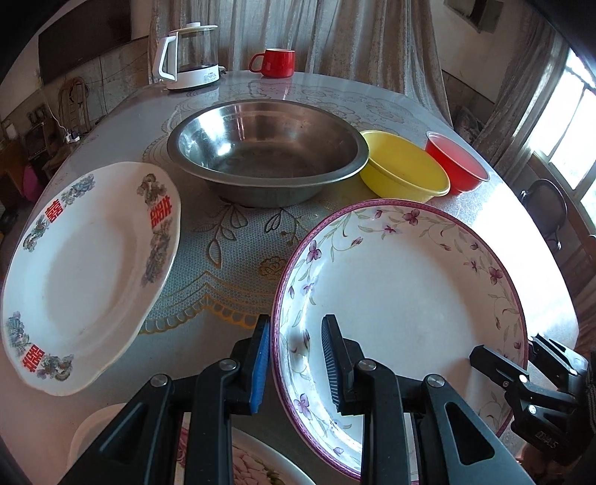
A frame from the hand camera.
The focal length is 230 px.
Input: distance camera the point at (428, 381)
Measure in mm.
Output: 65 mm
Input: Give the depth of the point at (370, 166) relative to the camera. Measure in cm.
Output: 19.4 cm
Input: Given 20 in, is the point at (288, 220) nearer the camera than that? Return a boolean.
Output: true
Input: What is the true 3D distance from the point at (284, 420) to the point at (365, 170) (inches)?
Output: 8.6 in
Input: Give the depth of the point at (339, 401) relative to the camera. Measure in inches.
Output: 2.7 in
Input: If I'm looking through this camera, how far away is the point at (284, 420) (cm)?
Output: 10.7 cm
